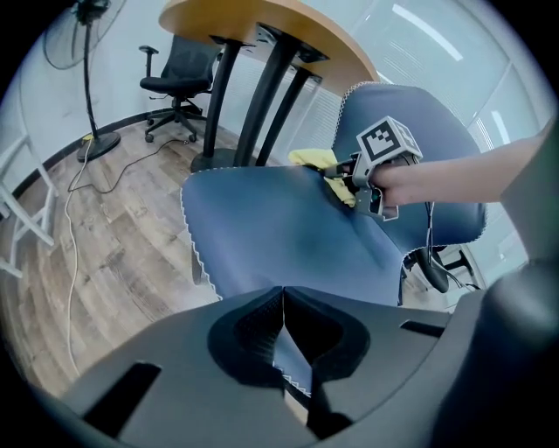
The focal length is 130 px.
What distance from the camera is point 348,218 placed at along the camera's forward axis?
0.831ft

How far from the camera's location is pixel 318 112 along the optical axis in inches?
31.80

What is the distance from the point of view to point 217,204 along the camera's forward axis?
0.14 metres

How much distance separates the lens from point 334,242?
0.629 feet

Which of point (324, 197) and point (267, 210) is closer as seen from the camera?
point (267, 210)

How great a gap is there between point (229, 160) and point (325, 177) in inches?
31.24

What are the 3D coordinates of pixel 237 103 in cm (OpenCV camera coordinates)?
(-40.2, -114.6, 96.2)

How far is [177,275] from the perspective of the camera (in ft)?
1.28

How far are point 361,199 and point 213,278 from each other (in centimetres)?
25.6

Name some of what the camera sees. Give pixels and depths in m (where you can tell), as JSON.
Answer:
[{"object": "yellow cloth", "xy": [316, 159], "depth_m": 0.299}, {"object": "wooden table", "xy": [262, 26]}, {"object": "backrest", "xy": [419, 114]}]

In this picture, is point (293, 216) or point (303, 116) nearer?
point (293, 216)

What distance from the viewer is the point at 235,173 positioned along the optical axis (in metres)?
0.18

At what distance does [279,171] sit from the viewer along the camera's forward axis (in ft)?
0.78

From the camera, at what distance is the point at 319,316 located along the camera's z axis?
0.212ft

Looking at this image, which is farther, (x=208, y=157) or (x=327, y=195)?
(x=208, y=157)

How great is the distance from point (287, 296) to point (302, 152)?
12.74 inches

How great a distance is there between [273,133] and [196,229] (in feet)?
2.92

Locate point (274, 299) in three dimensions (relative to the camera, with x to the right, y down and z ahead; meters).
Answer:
(-0.003, 0.056, 0.089)
